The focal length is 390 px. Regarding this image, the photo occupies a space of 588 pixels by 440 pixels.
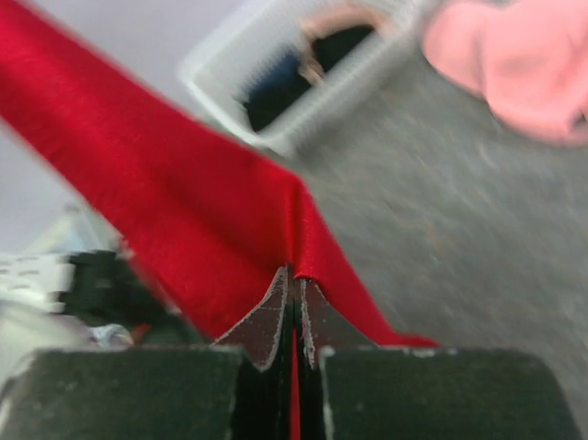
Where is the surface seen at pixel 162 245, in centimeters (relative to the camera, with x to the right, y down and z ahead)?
(-6.1, 1.2, 18.1)

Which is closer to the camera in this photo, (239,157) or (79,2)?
(239,157)

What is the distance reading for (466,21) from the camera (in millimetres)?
554

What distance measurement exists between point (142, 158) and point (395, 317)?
367mm

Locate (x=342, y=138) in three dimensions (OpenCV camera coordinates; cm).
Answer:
(7.5, -12.6, 59.9)

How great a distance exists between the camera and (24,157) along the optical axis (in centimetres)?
67.2

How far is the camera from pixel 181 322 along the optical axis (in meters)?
0.552

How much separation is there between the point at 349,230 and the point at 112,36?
19.82 inches

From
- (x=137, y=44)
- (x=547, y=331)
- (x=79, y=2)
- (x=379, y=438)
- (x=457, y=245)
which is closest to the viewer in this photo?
(x=379, y=438)

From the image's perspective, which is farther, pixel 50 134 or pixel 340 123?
pixel 340 123

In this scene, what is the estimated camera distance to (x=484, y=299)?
0.430 meters

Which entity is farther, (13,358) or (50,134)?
(13,358)

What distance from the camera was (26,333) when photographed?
0.637 m

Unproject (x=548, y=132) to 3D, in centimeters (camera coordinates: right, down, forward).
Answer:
(31.6, -10.8, 46.9)

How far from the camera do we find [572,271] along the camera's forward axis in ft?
1.344

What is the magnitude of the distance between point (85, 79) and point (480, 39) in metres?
0.514

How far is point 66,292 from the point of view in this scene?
0.450 meters

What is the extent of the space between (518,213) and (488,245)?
53 millimetres

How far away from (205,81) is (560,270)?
592 millimetres

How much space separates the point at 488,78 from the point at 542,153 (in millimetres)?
116

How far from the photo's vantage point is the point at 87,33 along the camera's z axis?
61.5 cm

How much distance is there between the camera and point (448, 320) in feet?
1.424

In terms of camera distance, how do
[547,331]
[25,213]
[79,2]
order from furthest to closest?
[25,213] > [79,2] > [547,331]
